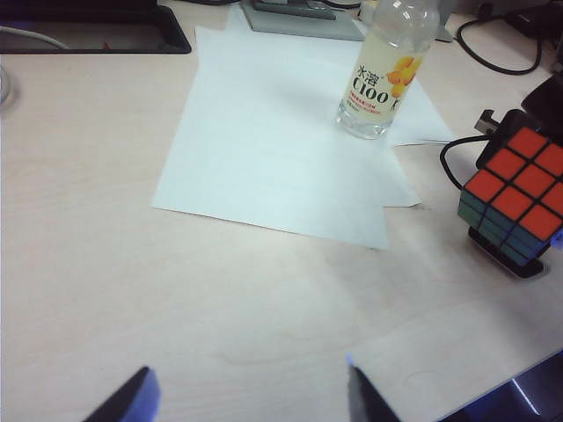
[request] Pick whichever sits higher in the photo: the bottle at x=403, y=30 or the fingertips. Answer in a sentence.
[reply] In the photo, the bottle at x=403, y=30 appears higher than the fingertips.
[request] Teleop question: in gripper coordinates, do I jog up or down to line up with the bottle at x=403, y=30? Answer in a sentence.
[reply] In the gripper's frame, the vertical direction toward the bottle at x=403, y=30 is up.
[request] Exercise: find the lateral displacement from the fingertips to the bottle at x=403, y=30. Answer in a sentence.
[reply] In the left-right direction, the bottle is displaced from the claw by 4.4 inches to the right.
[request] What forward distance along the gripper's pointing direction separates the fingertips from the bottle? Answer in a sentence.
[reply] For the fingertips to be even with the bottle, the arm must advance 13.5 inches.
